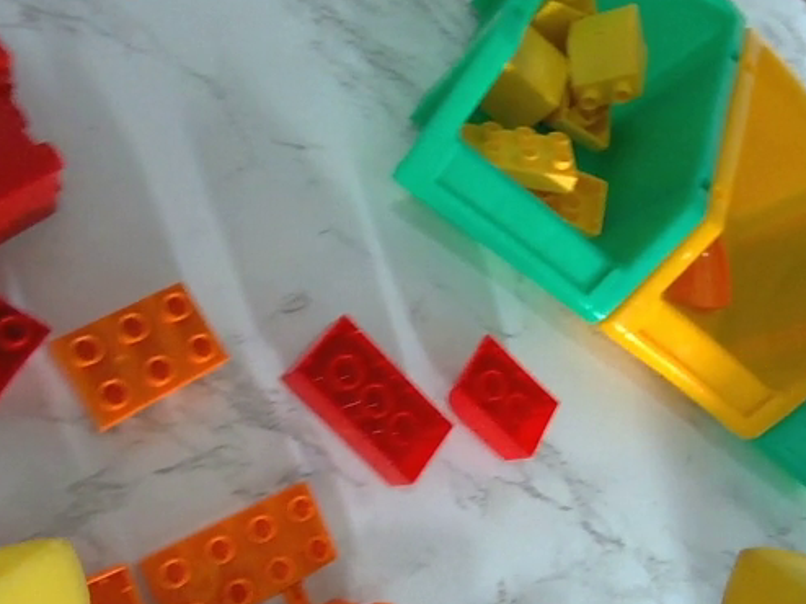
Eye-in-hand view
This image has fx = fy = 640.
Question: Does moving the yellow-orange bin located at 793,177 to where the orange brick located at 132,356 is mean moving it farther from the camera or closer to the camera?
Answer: Closer

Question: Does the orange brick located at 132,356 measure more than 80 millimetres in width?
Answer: No

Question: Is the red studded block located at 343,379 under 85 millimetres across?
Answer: Yes

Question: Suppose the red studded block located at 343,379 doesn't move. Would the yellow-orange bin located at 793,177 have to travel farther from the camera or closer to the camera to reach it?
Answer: Closer

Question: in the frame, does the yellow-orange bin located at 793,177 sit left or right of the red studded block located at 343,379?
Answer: Right

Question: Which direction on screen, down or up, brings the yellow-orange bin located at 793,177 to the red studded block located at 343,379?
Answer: Down

